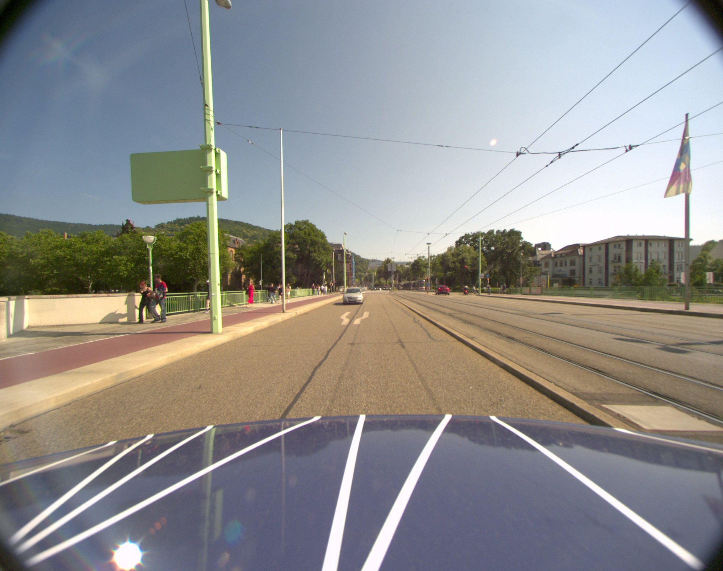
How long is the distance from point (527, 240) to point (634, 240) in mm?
34022

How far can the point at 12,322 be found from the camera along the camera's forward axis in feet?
23.9

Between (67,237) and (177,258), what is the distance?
2576 centimetres

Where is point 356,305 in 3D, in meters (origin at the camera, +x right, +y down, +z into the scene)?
(-0.55, 1.44, 21.30)

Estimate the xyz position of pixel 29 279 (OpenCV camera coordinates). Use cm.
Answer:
(-6018, -152, 4580)

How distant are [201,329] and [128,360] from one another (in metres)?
3.71

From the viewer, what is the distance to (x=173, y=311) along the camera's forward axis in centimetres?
1211

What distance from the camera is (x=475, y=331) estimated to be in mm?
8378

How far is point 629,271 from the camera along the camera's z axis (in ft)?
168

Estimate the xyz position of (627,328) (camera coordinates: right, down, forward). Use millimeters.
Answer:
(8952, 1342, 8589)

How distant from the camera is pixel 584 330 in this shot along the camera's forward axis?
27.2 ft

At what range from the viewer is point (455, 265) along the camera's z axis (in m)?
69.3

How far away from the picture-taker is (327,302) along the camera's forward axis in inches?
946

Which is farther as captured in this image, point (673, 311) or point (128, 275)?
point (128, 275)

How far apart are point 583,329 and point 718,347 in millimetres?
2706

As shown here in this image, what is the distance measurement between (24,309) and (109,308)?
1906mm

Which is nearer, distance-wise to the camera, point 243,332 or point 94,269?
point 243,332

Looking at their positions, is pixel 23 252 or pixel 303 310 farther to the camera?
pixel 23 252

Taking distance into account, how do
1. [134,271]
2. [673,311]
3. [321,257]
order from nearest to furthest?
[673,311]
[134,271]
[321,257]

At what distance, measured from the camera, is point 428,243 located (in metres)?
66.8

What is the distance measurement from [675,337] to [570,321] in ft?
10.7

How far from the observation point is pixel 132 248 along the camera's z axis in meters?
44.6

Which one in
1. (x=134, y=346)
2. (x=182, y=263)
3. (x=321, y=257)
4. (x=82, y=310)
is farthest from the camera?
(x=321, y=257)
